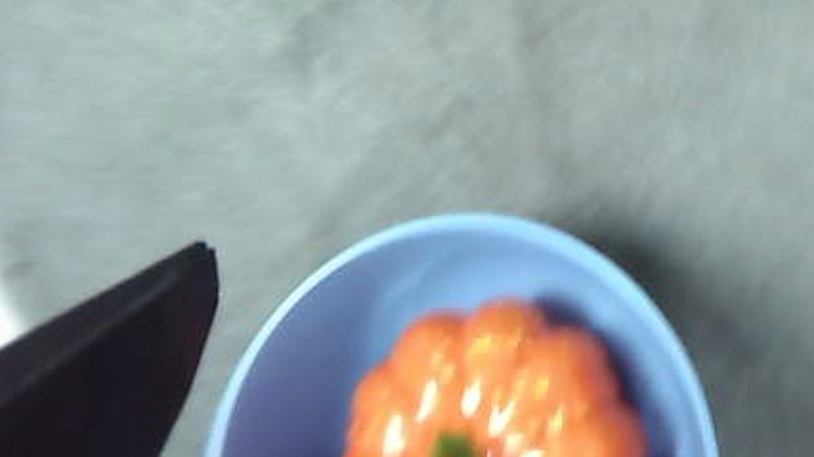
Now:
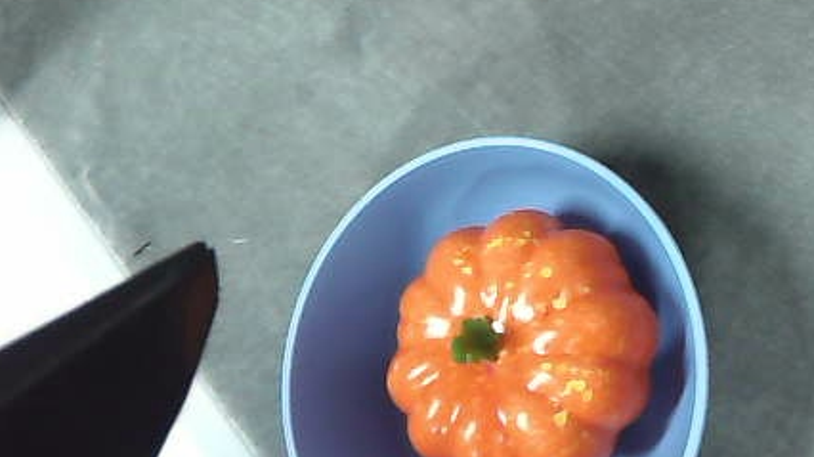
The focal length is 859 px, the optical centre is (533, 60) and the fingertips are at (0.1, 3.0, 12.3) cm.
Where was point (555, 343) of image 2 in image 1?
out of view
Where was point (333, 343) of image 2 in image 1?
[266, 435]
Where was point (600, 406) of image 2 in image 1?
out of view
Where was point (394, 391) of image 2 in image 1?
out of view
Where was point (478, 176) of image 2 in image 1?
[451, 252]
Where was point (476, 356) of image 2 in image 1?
out of view
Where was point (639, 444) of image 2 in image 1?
out of view
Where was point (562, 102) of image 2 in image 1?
[543, 167]
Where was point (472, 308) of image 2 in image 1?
[450, 417]
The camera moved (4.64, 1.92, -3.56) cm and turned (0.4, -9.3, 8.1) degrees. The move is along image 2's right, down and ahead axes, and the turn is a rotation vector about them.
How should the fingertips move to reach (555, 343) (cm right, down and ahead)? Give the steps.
In image 1: out of view, so can't triangulate
Estimated depth ≈ 24.0 cm
Right of the camera = (x - centre x) × depth / focal length = (555 - 533) × 24.0 / 859 = 0.6 cm
Down from the camera = (y - centre y) × depth / focal length = (343 - 60) × 24.0 / 859 = 7.9 cm
From the fingertips = (right, down, depth) - fingertips = (0.6, 7.9, 24.0) - (0.1, 3.0, 12.3) = (0.5, 4.9, 11.7) cm
Is that point where the fingertips would close? no
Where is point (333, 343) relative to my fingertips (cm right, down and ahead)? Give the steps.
In image 1: (266, 435)
Lens distortion: small
Corrected for the turn = (266, 435) rotated by (-0.4, 9.3, -8.1) degrees = (465, 454)
Parallax in x = 465 - 333 = 132 px
Pixels from centre = 465 - 533 = -68 px
Depth = (focal length × move right - pixels from centre × move ahead) / parallax = (859 × 4.64 - (-68) × (-3.56)) / 132 = (3985.76 - 242.08) / 132 = 3743.68 / 132 = 28.4 cm
Right of the camera = (x - centre x) × depth / focal length = (333 - 533) × 28.4 / 859 = -6.6 cm
Down from the camera = (y - centre y) × depth / focal length = (343 - 60) × 28.4 / 859 = 9.4 cm
From the fingertips = (right, down, depth) - fingertips = (-6.6, 9.4, 28.4) - (0.1, 3.0, 12.3) = (-6.7, 6.4, 16.1) cm
Is that point where the fingertips would close? no
